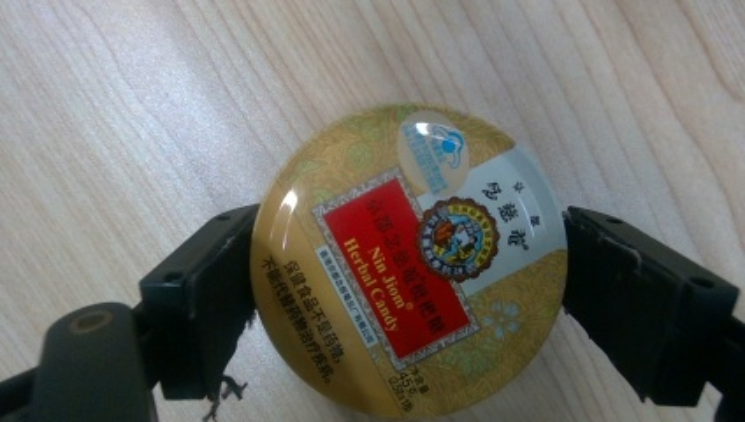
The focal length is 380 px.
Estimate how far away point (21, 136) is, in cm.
10.3
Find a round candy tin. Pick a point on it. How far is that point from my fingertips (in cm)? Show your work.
Where the fingertips would meet: pixel (402, 232), depth ≈ 11.2 cm
Round candy tin: pixel (410, 245), depth ≈ 7.2 cm
Ahead = object depth − fingertip depth = 7.2 − 11.2 = -4.0 cm
Right of the fingertips ≈ -0.2 cm
Down from the fingertips ≈ 0.0 cm
Straight-line distance = √(ahead² + right² + down²) = √((-4.0)² + (-0.2)² + 0.0²) = 4.0 cm
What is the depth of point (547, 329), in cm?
7.5
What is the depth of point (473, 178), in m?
0.07
